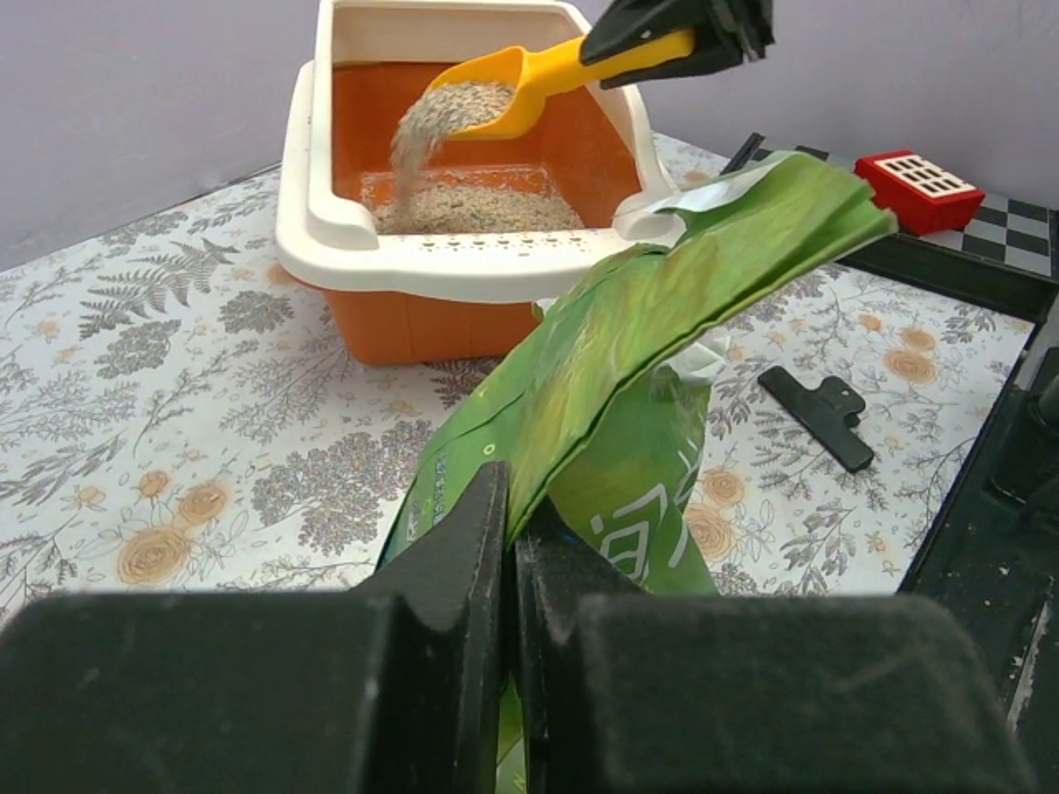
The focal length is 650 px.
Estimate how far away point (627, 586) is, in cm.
8.0
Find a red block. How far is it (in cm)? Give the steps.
Position in the image: (929, 199)
Endpoints: (858, 162), (967, 222)
Apparent size = sqrt((967 - 858)^2 + (222 - 162)^2) = 124 px
Real size ≈ 11.3 cm
Depth = focal length * real size / apparent size = 650 * 11.3 / 124 = 59.2 cm
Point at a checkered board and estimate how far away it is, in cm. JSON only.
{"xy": [1013, 232], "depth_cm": 60.4}
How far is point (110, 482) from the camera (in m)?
0.412
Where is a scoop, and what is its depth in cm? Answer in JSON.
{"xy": [550, 73], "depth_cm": 41.9}
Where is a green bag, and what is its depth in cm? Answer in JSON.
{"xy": [593, 406], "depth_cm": 10.9}
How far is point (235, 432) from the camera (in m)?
0.444
